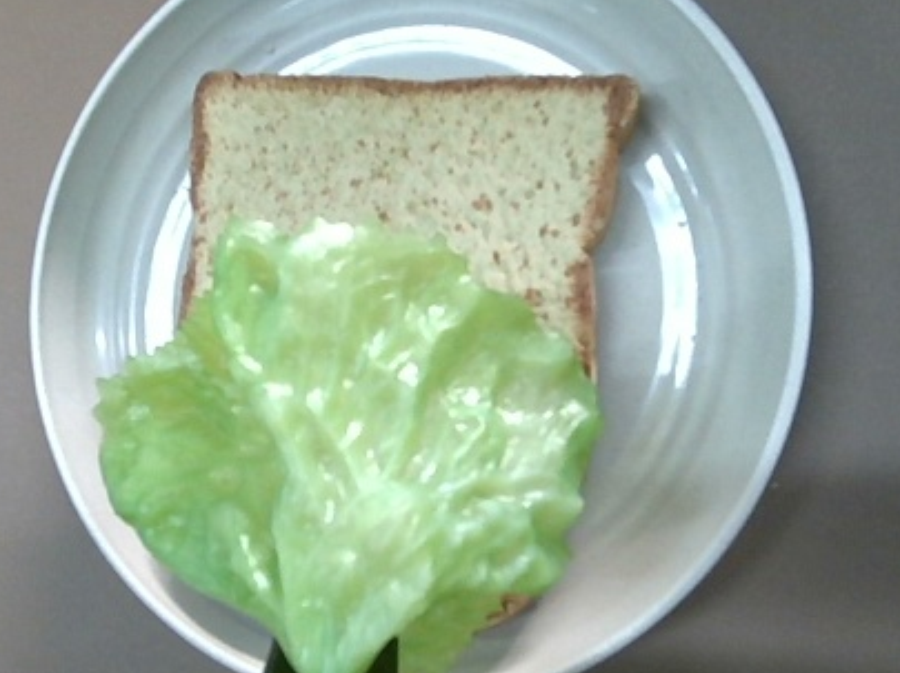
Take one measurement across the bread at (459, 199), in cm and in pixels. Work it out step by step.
True size ~ 10.7 cm
Endpoints: (192, 155), (606, 224)
Apparent size = sqrt((606 - 192)**2 + (224 - 155)**2) = 420 px
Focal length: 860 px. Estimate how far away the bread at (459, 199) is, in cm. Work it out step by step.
Distance from the camera = focal length * true size / apparent size = 860 * 10.7 / 420 = 21.9 cm
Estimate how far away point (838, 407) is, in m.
0.201
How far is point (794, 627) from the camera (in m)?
0.203
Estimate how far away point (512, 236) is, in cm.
19.9
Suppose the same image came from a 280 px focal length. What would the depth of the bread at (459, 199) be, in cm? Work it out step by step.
Distance from the camera = focal length * true size / apparent size = 280 * 10.7 / 420 = 7.1 cm
